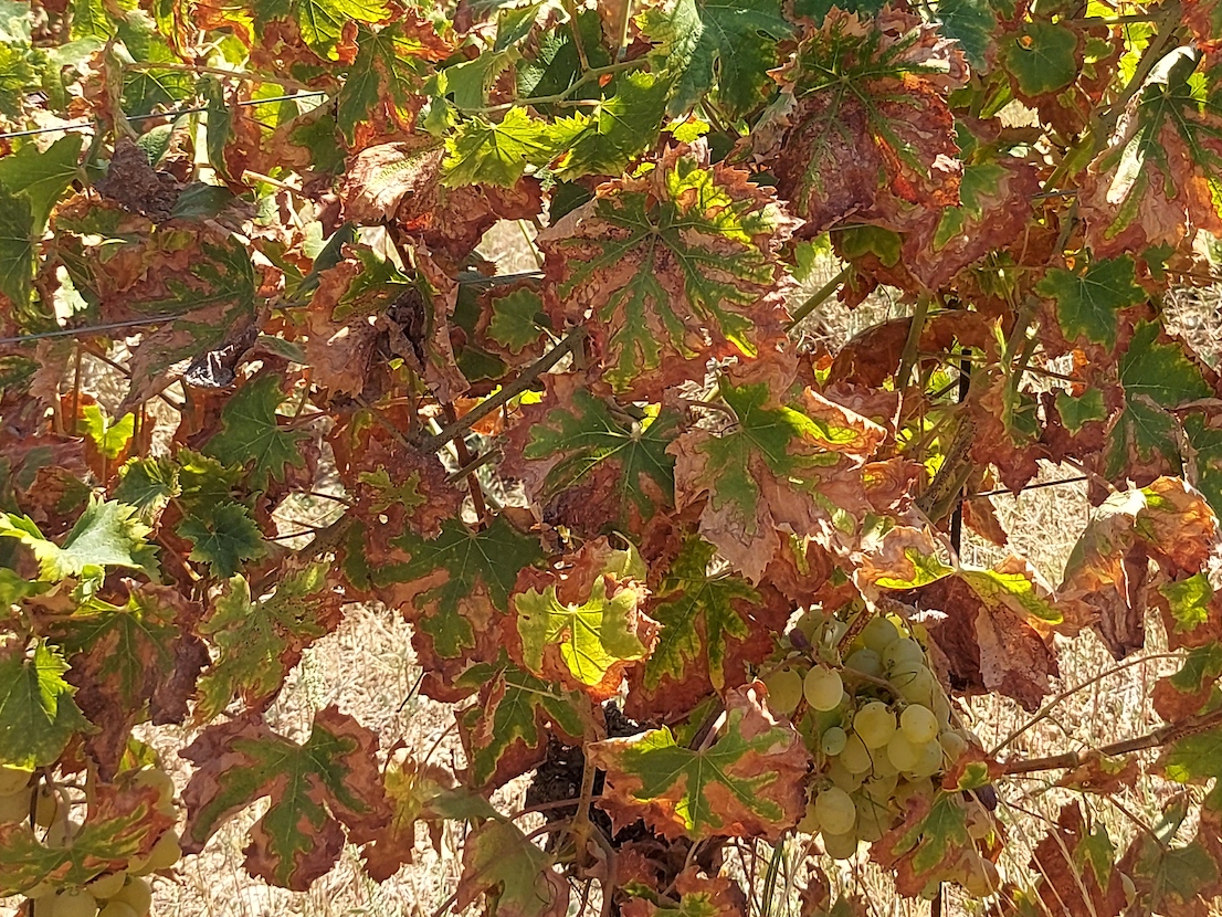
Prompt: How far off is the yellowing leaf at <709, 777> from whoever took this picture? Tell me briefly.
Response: 1196 mm from the camera.

